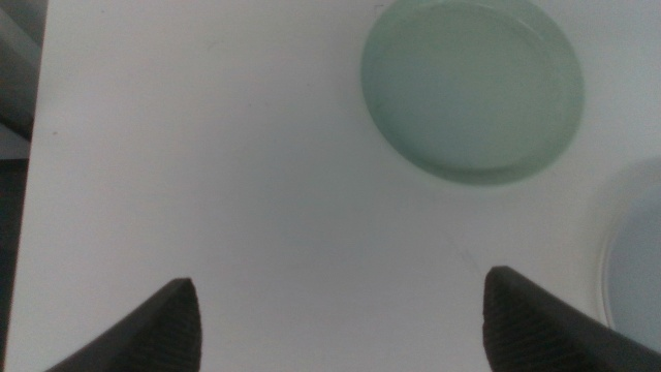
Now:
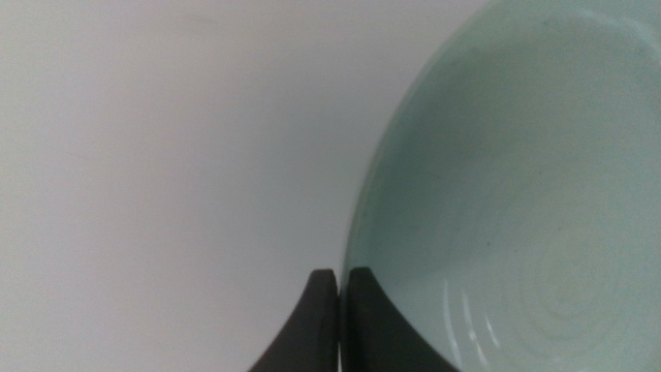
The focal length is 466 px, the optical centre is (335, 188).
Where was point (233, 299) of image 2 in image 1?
[413, 198]
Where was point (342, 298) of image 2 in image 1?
on the gripper
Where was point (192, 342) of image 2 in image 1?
[384, 221]
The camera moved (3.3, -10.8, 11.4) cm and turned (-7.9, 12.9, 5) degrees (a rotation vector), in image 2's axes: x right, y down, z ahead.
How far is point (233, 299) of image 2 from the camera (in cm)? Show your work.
In image 1: (413, 198)
Lens distortion: small
Corrected for the turn = (413, 198) rotated by (7.9, -12.9, -5) degrees = (305, 131)
Shift in y = 131 - 299 = -168 px
Pixels from centre = 131 - 188 = -57 px
Depth = (focal length × move down - pixels from centre × move ahead) / shift = (466 × (-10.8) - (-57) × 11.4) / (-168) = (-5032.8 - (-649.8)) / (-168) = -4383 / (-168) = 26.1 cm
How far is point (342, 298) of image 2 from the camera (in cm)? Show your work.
In image 1: it moves with the camera, so can't triangulate
Depth ≈ 11.4 cm
